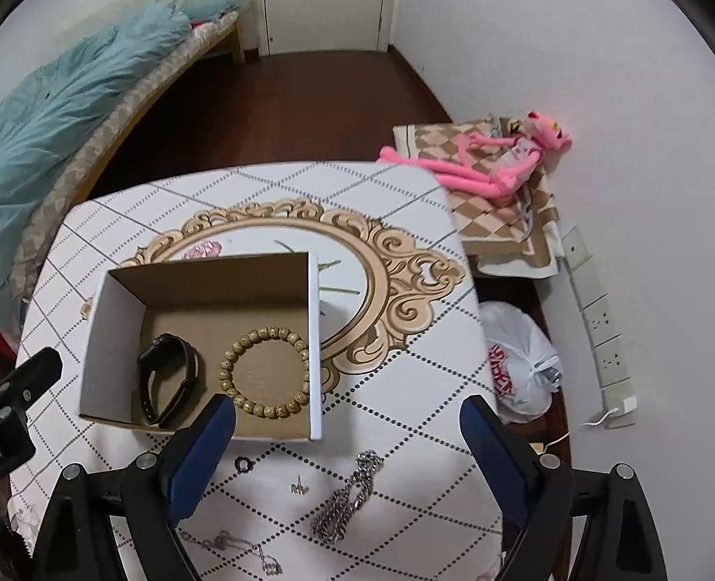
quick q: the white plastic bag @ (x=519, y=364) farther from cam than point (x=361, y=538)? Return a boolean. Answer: True
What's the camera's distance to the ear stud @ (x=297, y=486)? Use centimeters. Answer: Its depth is about 18.6 cm.
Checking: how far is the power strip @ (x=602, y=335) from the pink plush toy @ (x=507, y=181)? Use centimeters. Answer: I'd say 37.8 cm.
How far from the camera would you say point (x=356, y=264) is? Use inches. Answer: Estimated at 11.0 in.
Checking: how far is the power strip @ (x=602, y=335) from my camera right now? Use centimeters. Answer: Estimated at 47.0 cm.
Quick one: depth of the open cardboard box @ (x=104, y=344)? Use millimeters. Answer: Roughly 171 mm from the viewpoint.
